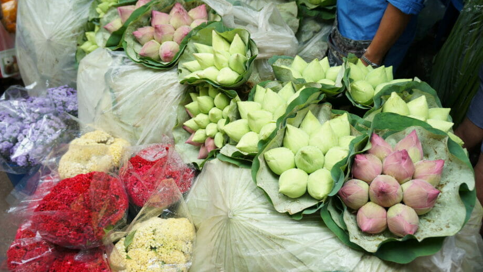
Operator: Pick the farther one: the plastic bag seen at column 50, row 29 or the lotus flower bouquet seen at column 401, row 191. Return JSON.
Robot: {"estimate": "plastic bag"}
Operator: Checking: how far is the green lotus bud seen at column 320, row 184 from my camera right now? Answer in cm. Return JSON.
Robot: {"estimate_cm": 78.8}
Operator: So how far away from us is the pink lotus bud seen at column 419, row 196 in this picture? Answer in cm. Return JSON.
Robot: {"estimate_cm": 72.5}
